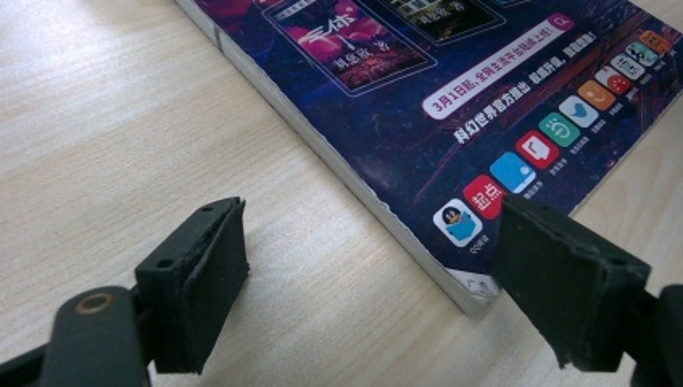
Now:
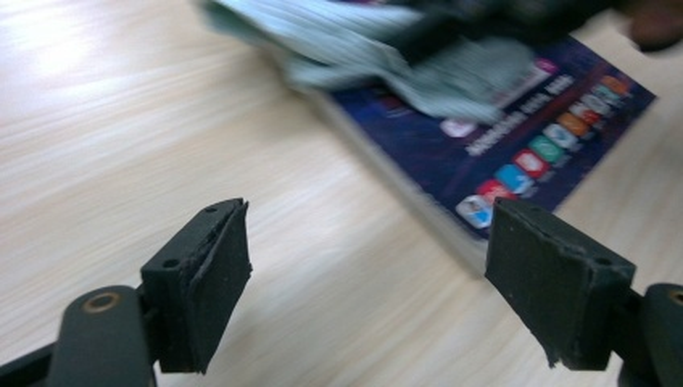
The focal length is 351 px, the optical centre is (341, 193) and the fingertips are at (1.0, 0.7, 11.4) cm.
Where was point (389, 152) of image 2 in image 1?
[337, 145]
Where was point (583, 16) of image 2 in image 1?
out of view
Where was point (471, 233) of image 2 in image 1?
[450, 251]
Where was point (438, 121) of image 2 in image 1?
[420, 98]
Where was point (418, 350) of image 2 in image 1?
out of view
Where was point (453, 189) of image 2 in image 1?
[432, 190]
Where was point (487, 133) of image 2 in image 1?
[484, 111]
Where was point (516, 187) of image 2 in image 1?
[518, 184]
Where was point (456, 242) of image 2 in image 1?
[430, 264]
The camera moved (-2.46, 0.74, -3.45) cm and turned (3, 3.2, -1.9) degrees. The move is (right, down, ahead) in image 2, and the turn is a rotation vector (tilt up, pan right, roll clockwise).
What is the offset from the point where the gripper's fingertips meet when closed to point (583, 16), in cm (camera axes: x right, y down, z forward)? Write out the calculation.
In image 1: out of view, so can't triangulate
Estimated depth ≈ 14.1 cm
Right of the camera ≈ 9.9 cm
Down from the camera ≈ -7.2 cm
From the fingertips = (right, down, depth) - fingertips = (9.9, -7.2, 14.1) - (1.0, 0.7, 11.4) = (8.9, -7.9, 2.7) cm
Would the fingertips close on that exact spot? no
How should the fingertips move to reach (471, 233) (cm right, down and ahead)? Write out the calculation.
In image 1: (450, 251)
Lens distortion: small
With the camera's turn undone = (450, 251) rotated by (-3, -3.2, 1.9) degrees = (428, 272)
Shift in x = 428 - 471 = -43 px
Pixels from centre = 428 - 341 = 87 px
Depth = (focal length * move right - pixels from centre * move ahead) / shift = (351 * (-2.46) - 87 * (-3.45)) / (-43) = (-863.46 - (-300.15)) / (-43) = -563.31 / (-43) = 13.1 cm
Right of the camera = (x - centre x) * depth / focal length = (471 - 341) * 13.1 / 351 = 4.9 cm
Down from the camera = (y - centre y) * depth / focal length = (233 - 193) * 13.1 / 351 = 1.5 cm
From the fingertips = (right, down, depth) - fingertips = (4.9, 1.5, 13.1) - (1.0, 0.7, 11.4) = (3.9, 0.8, 1.7) cm
Would the fingertips close on that exact spot? maybe
